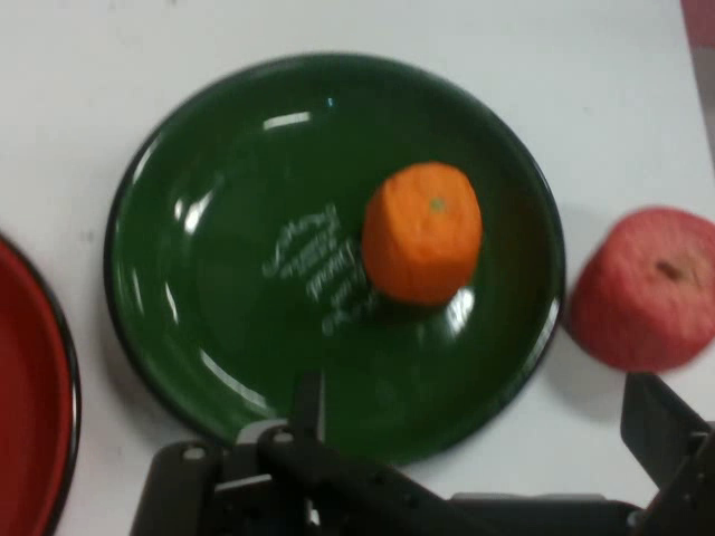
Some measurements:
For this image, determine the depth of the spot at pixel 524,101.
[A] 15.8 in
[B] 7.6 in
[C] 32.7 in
[A] 15.8 in
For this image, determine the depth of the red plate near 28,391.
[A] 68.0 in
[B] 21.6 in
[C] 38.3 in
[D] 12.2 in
[D] 12.2 in
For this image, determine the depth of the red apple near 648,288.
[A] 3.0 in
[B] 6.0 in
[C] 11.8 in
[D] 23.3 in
[C] 11.8 in
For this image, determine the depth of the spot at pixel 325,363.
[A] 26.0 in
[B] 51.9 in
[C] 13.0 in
[C] 13.0 in
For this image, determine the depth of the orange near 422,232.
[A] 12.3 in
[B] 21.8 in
[A] 12.3 in
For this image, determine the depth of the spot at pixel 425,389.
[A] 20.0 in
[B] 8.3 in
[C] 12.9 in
[C] 12.9 in
